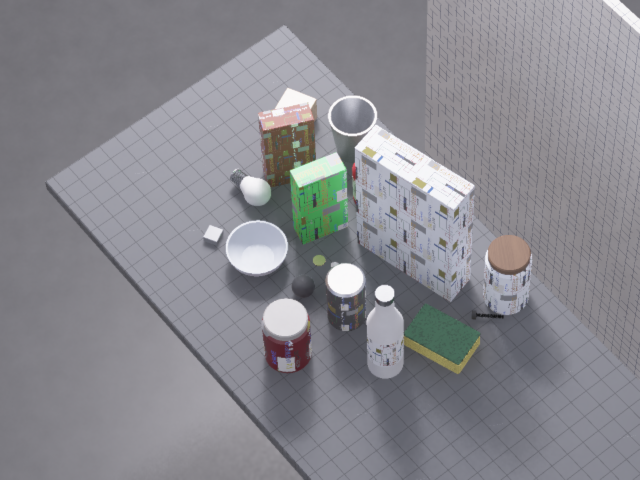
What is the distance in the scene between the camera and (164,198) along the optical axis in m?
4.132

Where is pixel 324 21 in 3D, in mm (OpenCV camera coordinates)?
(10, -505, 5441)

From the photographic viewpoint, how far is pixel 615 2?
404.3 cm

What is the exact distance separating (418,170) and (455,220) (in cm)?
10.0

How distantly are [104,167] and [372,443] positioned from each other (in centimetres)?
72.3

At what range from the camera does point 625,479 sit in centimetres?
382.4

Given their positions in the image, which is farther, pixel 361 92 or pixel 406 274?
pixel 361 92

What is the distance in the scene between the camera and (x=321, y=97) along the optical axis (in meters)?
4.236

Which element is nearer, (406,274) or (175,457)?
(406,274)

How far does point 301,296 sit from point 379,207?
214 millimetres

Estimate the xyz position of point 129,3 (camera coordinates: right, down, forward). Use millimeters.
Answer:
(-443, -551, 5484)

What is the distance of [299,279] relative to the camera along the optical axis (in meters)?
3.993

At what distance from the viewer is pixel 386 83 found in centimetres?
534.4

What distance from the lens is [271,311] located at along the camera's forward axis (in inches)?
152.10

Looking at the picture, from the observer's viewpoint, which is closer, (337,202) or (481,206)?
(337,202)

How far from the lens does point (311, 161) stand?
4.099 metres

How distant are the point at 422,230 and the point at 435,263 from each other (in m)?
0.083
